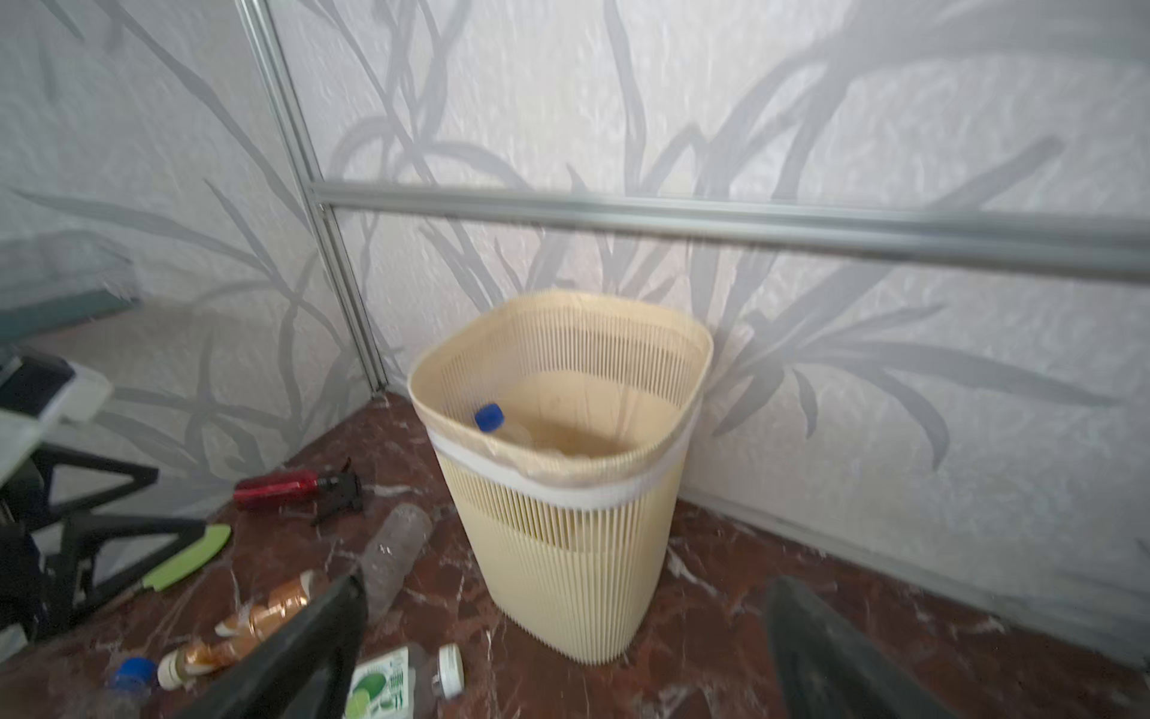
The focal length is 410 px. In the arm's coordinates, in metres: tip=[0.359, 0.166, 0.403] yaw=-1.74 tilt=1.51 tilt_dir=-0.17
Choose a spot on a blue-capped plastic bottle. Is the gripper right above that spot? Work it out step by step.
Blue-capped plastic bottle: at (489, 415)
Going straight down, the gripper lands: below the picture
Gap right in the picture ≈ -0.091 m
Gap up in the picture ≈ 0.326 m
Picture right, in the arm's axes = (cos(yaw), sin(yaw)) = (cos(-1.74), sin(-1.74)) = (-0.168, -0.986)
Picture up, in the arm's axes = (-sin(yaw), cos(yaw)) = (0.986, -0.168)
Move = gap right · picture right + gap up · picture up = -0.091 · (-0.168, -0.986) + 0.326 · (0.986, -0.168) = (0.337, 0.035) m
Target = tip + move = (0.359, 0.166) + (0.337, 0.035) = (0.696, 0.201) m
Distance to move = √(0.337² + 0.035²) = 0.339 m
Lined up (within 0.02 m)? 0.339 ≥ 0.02, so no
